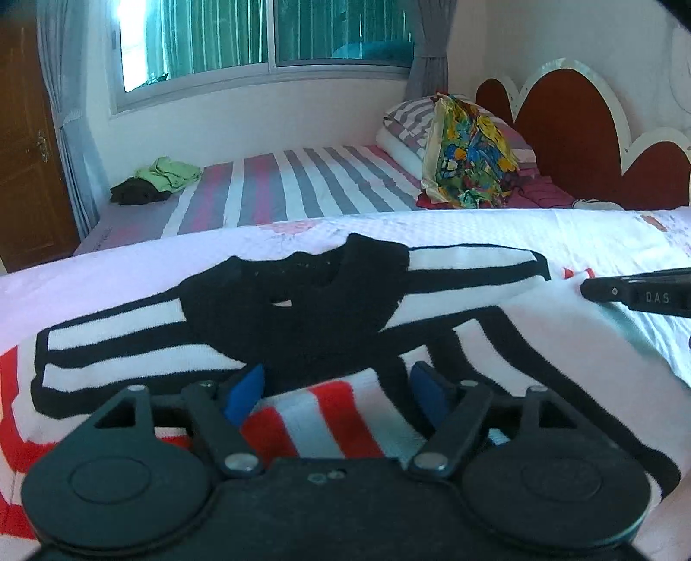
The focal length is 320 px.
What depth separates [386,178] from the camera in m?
1.146

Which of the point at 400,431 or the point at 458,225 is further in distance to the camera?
the point at 458,225

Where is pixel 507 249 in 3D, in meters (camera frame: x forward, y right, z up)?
(0.229, 0.135, 0.035)

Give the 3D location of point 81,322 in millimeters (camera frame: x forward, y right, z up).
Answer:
(168, -180, -21)

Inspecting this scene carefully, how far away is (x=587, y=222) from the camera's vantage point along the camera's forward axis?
1.063 feet

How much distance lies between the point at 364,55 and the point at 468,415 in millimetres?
1842

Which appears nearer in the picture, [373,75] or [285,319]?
[285,319]

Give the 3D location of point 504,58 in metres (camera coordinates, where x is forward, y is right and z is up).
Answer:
(1.208, 0.900, 1.273)

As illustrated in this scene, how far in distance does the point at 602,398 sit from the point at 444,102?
129.4cm

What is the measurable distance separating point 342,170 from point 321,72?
0.634 meters

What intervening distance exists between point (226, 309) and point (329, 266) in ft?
0.244

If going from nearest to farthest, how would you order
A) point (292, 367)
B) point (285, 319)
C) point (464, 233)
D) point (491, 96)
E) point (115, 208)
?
point (292, 367) < point (285, 319) < point (464, 233) < point (115, 208) < point (491, 96)

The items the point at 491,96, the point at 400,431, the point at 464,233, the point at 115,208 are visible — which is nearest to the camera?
the point at 400,431

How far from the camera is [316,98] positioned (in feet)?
4.515

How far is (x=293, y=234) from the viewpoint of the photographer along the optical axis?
26.4cm

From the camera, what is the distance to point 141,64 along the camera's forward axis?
3.513 feet

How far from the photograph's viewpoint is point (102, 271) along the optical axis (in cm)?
22.5

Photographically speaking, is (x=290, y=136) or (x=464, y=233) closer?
(x=464, y=233)

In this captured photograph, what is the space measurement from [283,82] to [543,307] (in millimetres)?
1577

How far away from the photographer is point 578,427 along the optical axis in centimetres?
6.3

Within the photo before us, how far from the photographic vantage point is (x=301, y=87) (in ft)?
4.356

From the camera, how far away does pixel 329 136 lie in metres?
1.507

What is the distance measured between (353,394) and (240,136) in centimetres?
157.1
